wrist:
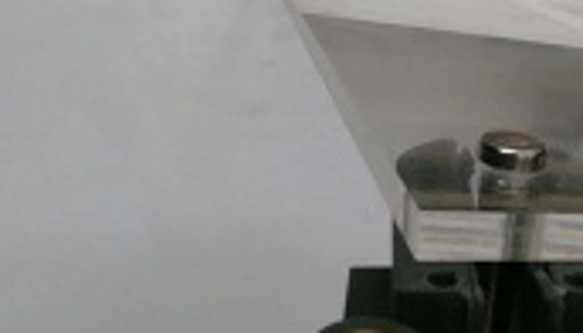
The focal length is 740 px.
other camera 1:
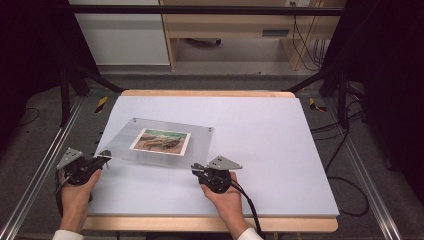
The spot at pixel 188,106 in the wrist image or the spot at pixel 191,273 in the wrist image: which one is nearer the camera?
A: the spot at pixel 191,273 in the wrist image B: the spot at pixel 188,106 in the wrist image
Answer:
A: the spot at pixel 191,273 in the wrist image
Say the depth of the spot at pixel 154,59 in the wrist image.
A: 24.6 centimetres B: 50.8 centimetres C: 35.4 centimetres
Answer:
A: 24.6 centimetres
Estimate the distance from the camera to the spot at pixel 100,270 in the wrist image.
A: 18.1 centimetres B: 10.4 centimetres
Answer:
A: 18.1 centimetres
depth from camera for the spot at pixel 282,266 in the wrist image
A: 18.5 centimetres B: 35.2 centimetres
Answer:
A: 18.5 centimetres
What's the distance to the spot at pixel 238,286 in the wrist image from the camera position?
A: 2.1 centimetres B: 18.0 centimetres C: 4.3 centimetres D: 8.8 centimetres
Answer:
B: 18.0 centimetres
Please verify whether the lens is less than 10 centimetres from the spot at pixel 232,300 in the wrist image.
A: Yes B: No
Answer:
B: No
